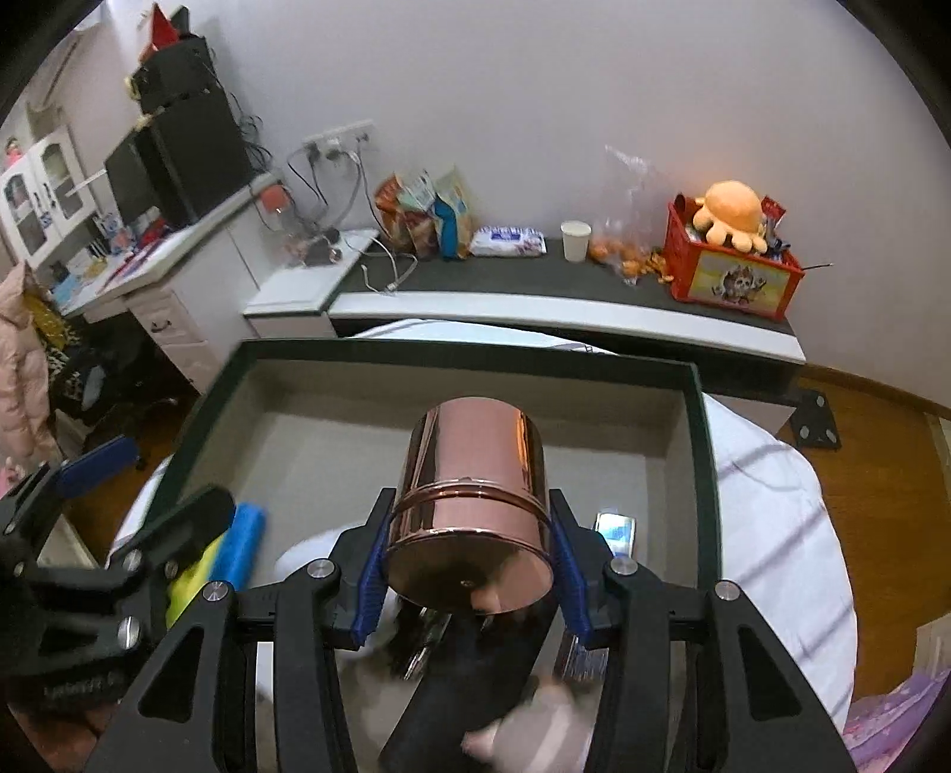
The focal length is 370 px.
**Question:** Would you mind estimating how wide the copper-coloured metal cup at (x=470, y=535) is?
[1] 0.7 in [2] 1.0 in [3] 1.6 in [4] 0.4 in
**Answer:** 3

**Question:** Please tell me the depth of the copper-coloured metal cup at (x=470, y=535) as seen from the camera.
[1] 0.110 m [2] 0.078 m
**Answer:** 2

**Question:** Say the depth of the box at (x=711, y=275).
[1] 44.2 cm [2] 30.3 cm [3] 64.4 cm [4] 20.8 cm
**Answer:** 3

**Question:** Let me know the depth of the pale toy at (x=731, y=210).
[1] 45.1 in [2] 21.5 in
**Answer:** 2

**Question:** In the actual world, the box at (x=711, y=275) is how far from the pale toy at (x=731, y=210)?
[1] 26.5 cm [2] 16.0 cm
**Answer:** 2

